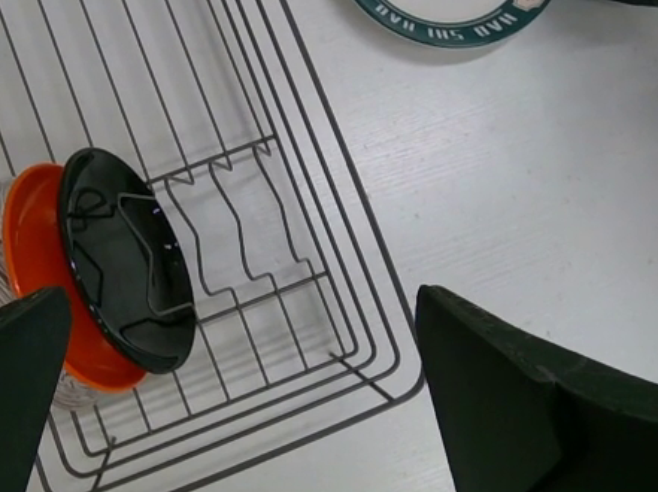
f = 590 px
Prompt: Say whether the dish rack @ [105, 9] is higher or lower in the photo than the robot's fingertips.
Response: higher

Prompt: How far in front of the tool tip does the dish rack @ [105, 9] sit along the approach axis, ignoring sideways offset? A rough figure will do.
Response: around 35 cm

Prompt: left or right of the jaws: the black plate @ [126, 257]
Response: left

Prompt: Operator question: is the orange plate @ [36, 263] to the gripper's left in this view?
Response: yes

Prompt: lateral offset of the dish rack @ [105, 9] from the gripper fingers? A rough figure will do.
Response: 12 cm to the left

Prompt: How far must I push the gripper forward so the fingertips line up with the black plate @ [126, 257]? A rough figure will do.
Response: around 13 cm

